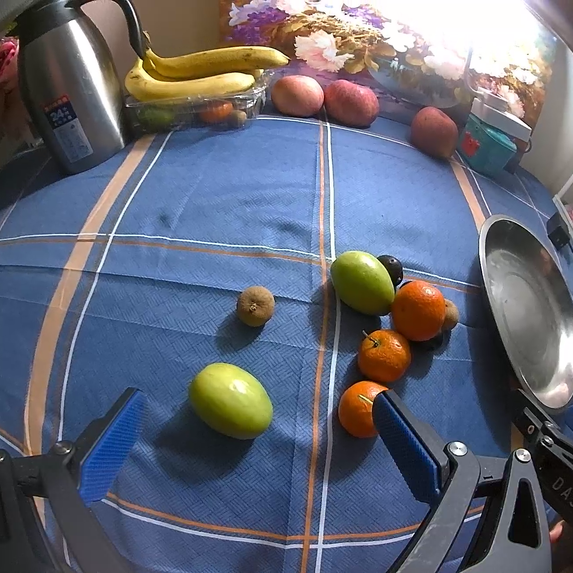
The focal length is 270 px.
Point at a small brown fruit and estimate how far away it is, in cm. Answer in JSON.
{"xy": [256, 303], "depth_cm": 17.5}
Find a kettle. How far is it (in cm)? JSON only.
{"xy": [94, 118], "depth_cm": 22.1}
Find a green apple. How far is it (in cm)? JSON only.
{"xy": [234, 404], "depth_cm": 13.8}
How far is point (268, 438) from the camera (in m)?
0.161
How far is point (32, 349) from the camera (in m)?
0.179
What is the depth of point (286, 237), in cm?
22.2
